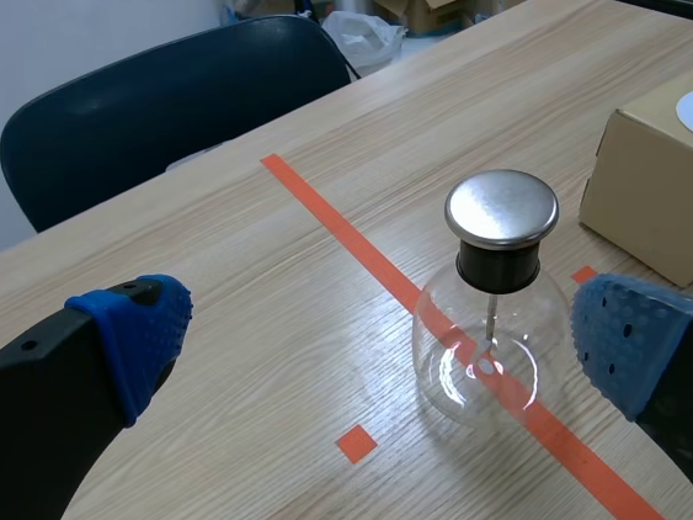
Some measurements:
(1) Depth reading at point (x=495, y=409)?
a) 18.3 centimeters b) 47.9 centimeters c) 77.4 centimeters d) 29.6 centimeters
Solution: d) 29.6 centimeters
(2) Estimate the distance from the camera to point (x=367, y=341).
a) 18.5 centimeters b) 35.7 centimeters
Solution: b) 35.7 centimeters
(3) What is the distance between the camera and point (x=570, y=406)?
a) 46.7 centimeters b) 30.5 centimeters c) 71.6 centimeters d) 109.5 centimeters
Solution: b) 30.5 centimeters
(4) Which is the more faraway one, point (x=475, y=68) or point (x=321, y=418)?
a) point (x=475, y=68) b) point (x=321, y=418)
Solution: a) point (x=475, y=68)
(5) For this image, determine the depth of point (x=654, y=118).
a) 16.4 centimeters b) 31.8 centimeters
Solution: b) 31.8 centimeters
(6) Tell me how far into the scene point (x=388, y=297) sits, measured from the camera.
a) 68.2 centimeters b) 12.0 centimeters c) 38.2 centimeters d) 21.4 centimeters
Solution: c) 38.2 centimeters
